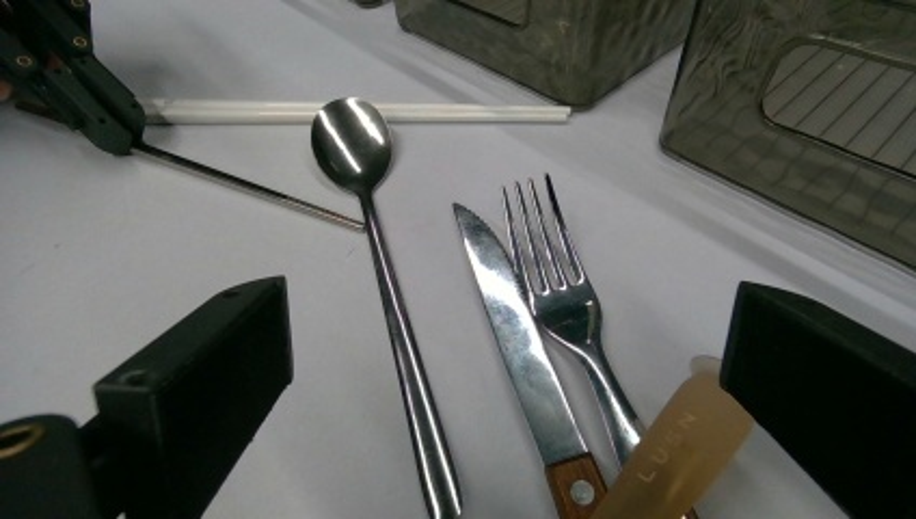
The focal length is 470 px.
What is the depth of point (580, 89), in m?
0.220
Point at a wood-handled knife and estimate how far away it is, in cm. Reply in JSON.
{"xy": [571, 470], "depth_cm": 12.2}
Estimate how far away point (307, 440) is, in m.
0.140
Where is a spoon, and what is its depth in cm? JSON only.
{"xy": [351, 135], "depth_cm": 21.1}
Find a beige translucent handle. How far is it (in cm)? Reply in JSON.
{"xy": [694, 437], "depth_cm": 10.9}
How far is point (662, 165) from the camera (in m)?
0.200
